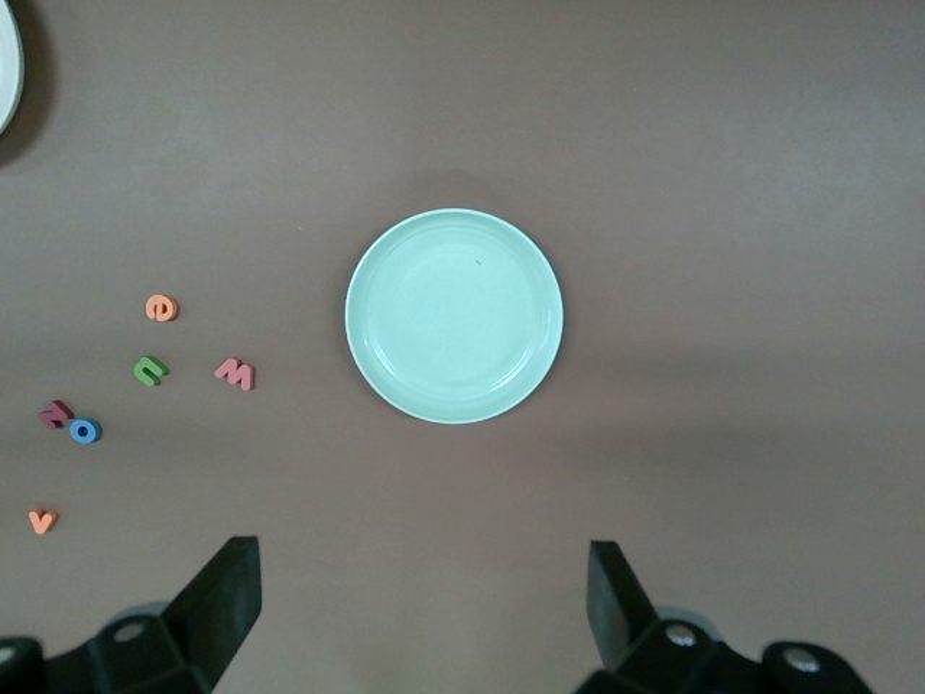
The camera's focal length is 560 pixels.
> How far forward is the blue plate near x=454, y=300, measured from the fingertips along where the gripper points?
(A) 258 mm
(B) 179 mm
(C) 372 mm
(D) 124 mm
(C)
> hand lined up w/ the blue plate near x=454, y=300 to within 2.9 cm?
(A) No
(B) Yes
(A)
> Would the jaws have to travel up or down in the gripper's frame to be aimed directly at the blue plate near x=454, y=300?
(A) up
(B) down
(A)
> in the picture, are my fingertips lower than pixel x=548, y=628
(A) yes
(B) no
(B)
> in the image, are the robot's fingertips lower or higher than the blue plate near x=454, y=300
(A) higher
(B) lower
(B)
